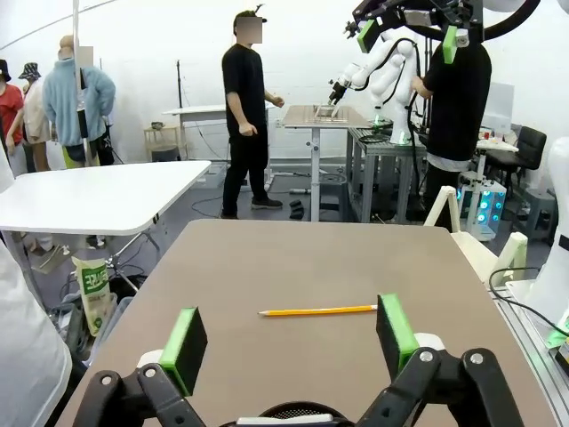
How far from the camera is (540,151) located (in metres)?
2.44

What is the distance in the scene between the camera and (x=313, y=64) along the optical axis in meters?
3.69

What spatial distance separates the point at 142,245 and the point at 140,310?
2.25 m

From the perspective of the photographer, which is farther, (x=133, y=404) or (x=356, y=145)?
(x=356, y=145)

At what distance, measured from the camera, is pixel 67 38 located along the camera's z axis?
1.75 m

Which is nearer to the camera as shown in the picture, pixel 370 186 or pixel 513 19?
pixel 513 19

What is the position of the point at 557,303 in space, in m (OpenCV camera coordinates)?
(0.594, 0.183, 0.508)

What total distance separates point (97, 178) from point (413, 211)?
2256mm

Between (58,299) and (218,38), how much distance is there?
3.45 m

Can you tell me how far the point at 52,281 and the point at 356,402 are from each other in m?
2.57

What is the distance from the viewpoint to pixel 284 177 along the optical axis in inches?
156.91

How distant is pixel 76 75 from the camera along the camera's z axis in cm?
133.2

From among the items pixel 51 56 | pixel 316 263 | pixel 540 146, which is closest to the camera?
pixel 316 263

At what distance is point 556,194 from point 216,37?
4099 millimetres

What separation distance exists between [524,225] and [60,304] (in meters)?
3.88

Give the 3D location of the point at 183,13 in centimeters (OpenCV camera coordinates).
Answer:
(-133.6, -267.5, 343.8)

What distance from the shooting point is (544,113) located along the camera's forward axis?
2559 millimetres

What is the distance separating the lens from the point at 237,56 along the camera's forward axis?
6.460 ft

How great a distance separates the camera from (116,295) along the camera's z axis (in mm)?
1647

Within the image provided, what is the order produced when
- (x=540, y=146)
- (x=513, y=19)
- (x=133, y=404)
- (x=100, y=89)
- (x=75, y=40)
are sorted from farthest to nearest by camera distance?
(x=540, y=146)
(x=100, y=89)
(x=75, y=40)
(x=513, y=19)
(x=133, y=404)

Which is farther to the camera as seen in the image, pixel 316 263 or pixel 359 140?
pixel 359 140

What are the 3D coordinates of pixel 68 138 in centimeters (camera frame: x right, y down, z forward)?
(-170.1, -63.9, 206.3)

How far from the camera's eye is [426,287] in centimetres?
50.4
